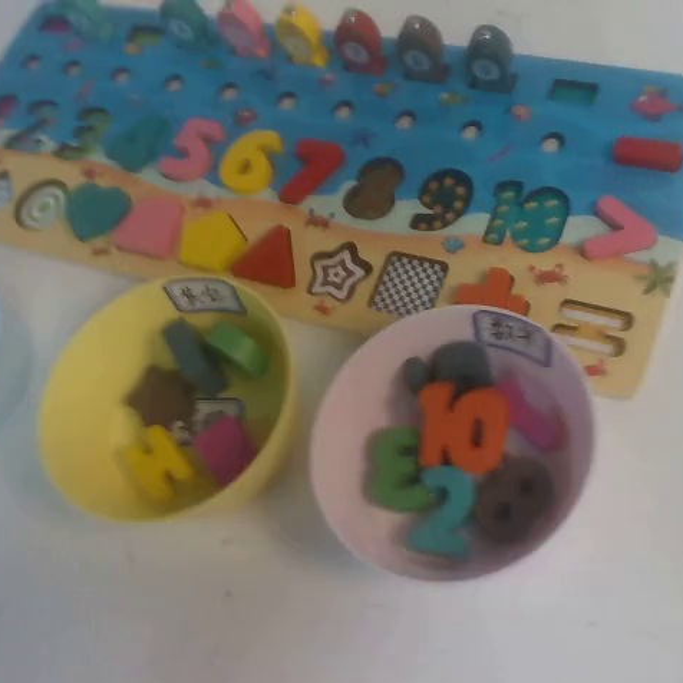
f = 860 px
In reality, the pink bowl near <369, 398> is 120 millimetres wide.
